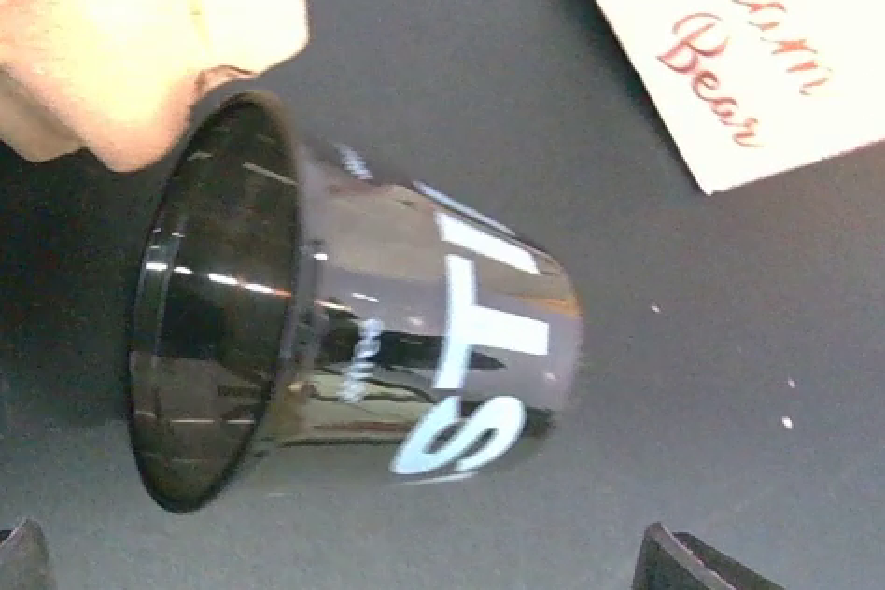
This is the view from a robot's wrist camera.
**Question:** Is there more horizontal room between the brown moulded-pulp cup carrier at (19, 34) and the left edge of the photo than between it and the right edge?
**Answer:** No.

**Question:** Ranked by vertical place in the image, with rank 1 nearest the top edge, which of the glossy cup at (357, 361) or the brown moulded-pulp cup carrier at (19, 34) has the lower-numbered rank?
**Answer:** The brown moulded-pulp cup carrier.

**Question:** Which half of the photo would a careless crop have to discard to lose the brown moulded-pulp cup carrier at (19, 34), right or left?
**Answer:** Left.

